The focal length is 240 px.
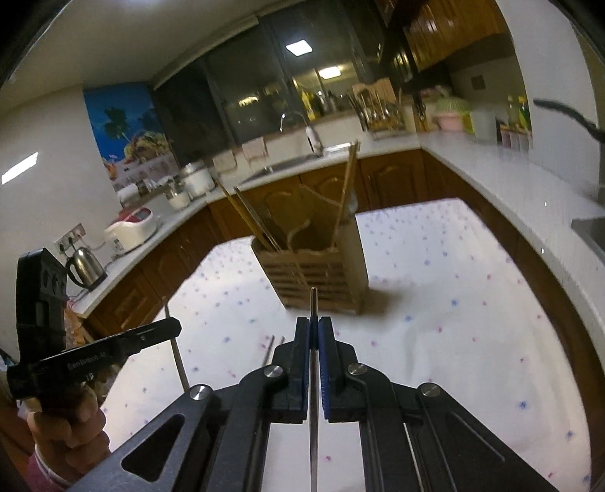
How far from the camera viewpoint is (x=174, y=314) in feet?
1.630

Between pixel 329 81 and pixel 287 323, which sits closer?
pixel 287 323

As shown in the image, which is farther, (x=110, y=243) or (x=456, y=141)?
(x=110, y=243)

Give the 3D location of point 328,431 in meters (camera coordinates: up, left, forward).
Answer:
(-0.196, -0.026, 0.197)

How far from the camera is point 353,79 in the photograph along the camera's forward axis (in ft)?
4.957

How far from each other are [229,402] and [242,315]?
378 mm

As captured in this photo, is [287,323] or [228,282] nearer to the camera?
[287,323]

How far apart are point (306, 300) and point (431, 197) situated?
42.82 inches

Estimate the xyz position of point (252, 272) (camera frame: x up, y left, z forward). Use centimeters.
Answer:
(-6.0, 11.6, 54.8)

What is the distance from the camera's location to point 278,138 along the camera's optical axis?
1747 mm

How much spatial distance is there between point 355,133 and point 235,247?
4.360 feet

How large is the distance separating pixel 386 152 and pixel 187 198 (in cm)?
141.6

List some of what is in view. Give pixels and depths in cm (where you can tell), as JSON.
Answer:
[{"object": "thin metal chopstick", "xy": [313, 302]}, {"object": "kettle", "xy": [86, 267]}, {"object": "sink", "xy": [290, 164]}, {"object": "slatted wooden utensil holder", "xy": [321, 275], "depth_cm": 32.3}]

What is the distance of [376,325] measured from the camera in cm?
30.6

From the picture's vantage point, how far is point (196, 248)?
4.678 feet

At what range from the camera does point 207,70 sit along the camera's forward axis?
1.676 metres

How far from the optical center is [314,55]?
1.478 metres

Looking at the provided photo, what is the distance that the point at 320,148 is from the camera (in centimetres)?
162.5
